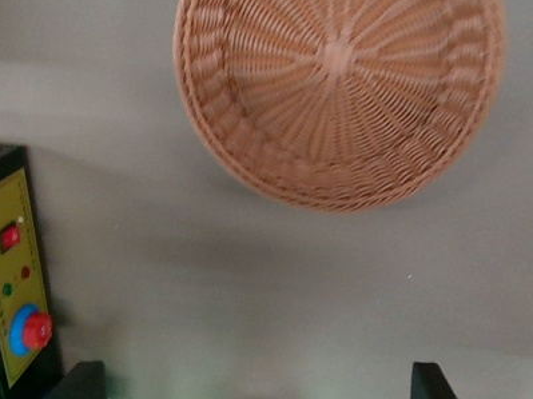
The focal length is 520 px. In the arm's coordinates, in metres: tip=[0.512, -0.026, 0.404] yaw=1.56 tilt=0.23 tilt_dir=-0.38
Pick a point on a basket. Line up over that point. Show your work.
Basket: pixel (338, 40)
Where the gripper would land: (318, 114)
Gap right in the image ≈ 0.018 m
Gap up in the image ≈ 0.071 m
Image right, in the arm's axes = (cos(yaw), sin(yaw)) = (cos(1.56), sin(1.56)) = (0.011, 1.000)
Image up, in the arm's axes = (-sin(yaw), cos(yaw)) = (-1.000, 0.011)
Move = gap right · image right + gap up · image up = 0.018 · (0.011, 1.000) + 0.071 · (-1.000, 0.011) = (-0.071, 0.019) m
Target = tip + move = (0.512, -0.026) + (-0.071, 0.019) = (0.441, -0.007) m
Distance to move = √((-0.071)² + 0.019²) = 0.073 m
Lined up before the move (within 0.02 m)? 0.073 ≥ 0.02, so no
